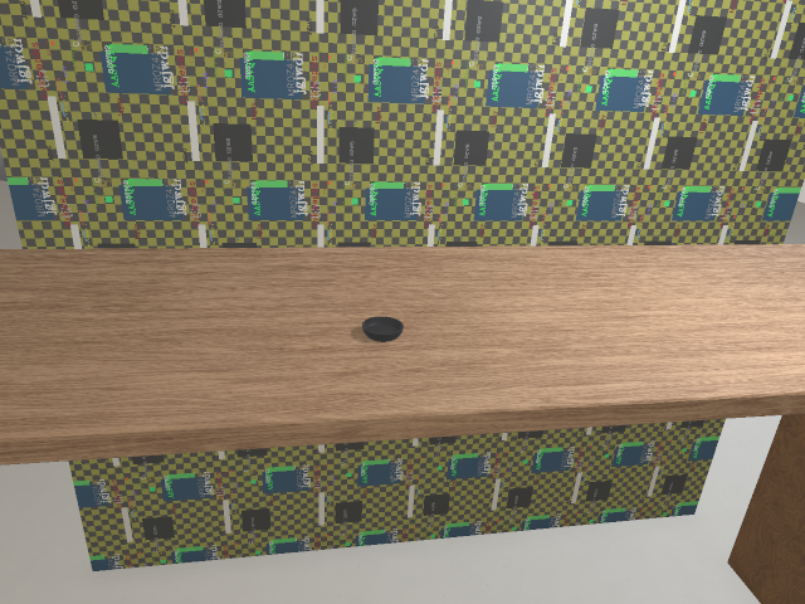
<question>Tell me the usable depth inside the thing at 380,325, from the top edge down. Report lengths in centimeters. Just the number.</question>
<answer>0.9</answer>
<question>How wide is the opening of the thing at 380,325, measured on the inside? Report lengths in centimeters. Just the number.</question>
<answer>4.8</answer>
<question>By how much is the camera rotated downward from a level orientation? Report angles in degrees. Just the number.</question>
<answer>24</answer>
